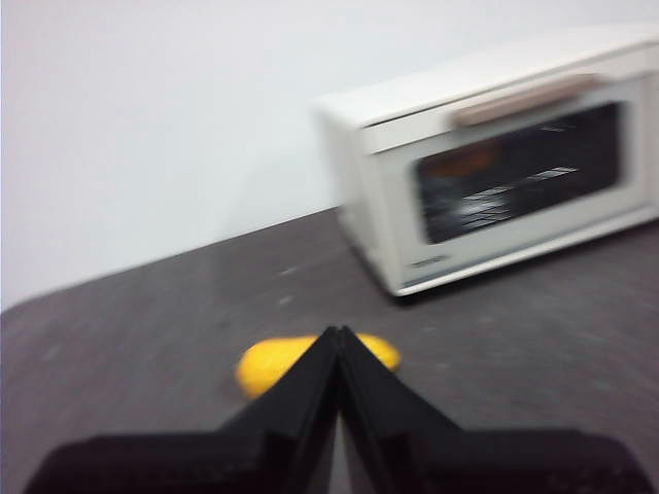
**Question:** gripper has to go left to reach the beige handle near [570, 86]? (yes/no)
**Answer:** No.

**Question:** Along the tool's pointing axis, how far past the tip is the beige handle? Tell me briefly.
**Answer:** 30.9 cm forward.

**Question:** Up or down in my own frame, to aim at the beige handle? Answer in a sentence.
**Answer:** Go up to aim at the beige handle.

